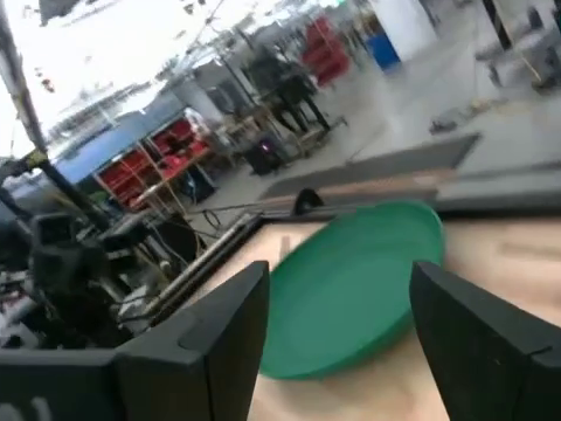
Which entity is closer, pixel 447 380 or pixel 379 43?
pixel 447 380

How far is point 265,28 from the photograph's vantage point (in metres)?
5.231

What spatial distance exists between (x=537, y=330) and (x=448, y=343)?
2.3cm

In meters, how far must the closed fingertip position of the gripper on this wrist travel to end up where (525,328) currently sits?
0.051

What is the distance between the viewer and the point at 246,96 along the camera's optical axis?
5.391 metres

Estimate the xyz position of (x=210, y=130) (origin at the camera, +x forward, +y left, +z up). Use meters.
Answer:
(5.398, 0.958, 1.116)

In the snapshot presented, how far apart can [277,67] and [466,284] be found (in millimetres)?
5688

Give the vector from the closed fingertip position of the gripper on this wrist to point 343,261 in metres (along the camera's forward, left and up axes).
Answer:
(0.376, -0.063, -0.046)

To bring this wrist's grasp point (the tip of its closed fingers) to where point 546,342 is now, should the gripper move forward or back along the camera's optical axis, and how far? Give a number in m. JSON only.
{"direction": "back", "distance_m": 0.049}

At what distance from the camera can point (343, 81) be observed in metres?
5.644

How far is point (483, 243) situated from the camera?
359 mm

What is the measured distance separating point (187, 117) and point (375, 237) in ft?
16.919

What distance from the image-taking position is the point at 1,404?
1.47 inches

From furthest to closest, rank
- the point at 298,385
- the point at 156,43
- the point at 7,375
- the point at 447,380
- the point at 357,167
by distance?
the point at 156,43 > the point at 357,167 > the point at 298,385 > the point at 447,380 > the point at 7,375

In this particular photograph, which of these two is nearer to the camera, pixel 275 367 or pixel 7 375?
pixel 7 375

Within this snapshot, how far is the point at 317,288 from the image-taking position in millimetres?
473

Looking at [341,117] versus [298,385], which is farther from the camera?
[341,117]

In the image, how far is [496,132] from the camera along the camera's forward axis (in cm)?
277.1

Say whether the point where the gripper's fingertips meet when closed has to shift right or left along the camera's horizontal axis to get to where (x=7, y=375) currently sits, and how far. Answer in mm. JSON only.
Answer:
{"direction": "left", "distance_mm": 43}

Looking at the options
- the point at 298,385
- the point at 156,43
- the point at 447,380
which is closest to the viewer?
the point at 447,380

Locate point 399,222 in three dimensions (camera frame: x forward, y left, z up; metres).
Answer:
(0.449, -0.143, -0.015)

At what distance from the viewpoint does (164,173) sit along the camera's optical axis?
526.3 cm

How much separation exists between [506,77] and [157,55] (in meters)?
4.086

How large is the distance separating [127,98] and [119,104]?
127 millimetres

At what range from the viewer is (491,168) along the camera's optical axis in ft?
7.911

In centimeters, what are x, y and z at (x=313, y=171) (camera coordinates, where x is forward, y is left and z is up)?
(487.4, -43.6, 50.0)

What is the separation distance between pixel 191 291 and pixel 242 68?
4969 millimetres
